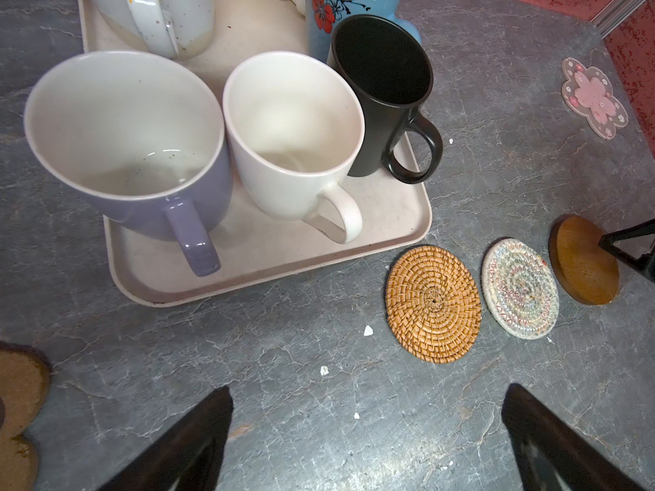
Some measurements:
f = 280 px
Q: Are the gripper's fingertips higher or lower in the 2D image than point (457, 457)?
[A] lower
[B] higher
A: [B]
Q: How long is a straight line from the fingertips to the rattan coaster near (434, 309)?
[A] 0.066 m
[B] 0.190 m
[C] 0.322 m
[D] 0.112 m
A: [B]
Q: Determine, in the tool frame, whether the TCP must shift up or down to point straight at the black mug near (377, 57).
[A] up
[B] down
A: [A]
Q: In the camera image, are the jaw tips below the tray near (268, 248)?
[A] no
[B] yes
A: [B]
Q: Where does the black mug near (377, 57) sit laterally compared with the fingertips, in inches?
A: 0.5 in right
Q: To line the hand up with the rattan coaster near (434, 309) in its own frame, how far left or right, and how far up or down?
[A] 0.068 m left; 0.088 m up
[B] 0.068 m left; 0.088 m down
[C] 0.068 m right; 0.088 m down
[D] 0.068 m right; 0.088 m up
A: [C]
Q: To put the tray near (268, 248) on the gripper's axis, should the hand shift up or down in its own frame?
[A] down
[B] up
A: [A]
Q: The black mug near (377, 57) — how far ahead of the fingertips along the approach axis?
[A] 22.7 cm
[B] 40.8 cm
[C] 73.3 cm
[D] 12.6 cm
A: [A]
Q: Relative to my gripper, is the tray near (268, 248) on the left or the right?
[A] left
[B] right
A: [A]
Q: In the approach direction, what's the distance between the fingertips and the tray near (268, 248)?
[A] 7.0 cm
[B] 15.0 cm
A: [B]
